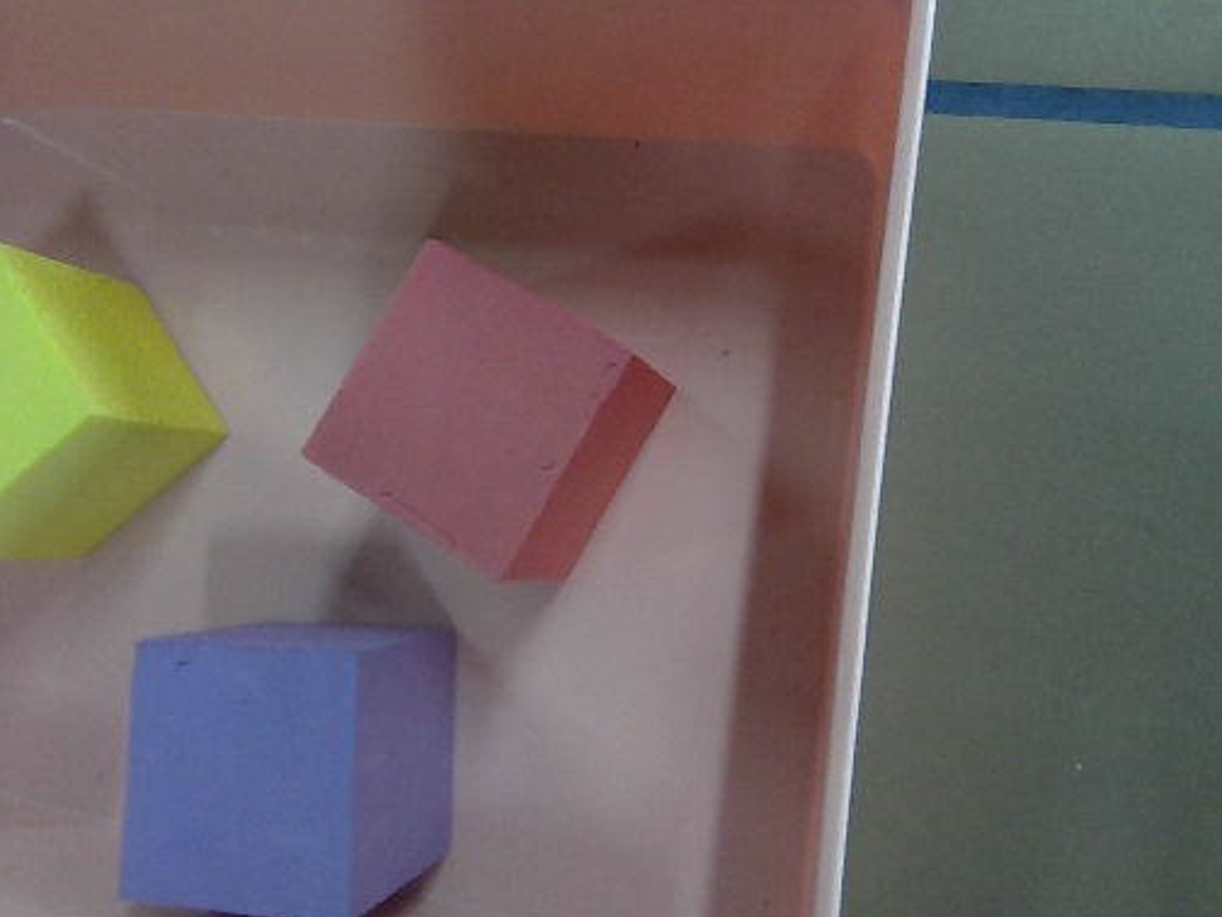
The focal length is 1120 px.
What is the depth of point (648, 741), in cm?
30.3
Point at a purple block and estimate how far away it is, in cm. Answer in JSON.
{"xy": [287, 745], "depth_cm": 26.2}
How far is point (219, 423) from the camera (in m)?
0.345
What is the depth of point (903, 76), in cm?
22.5
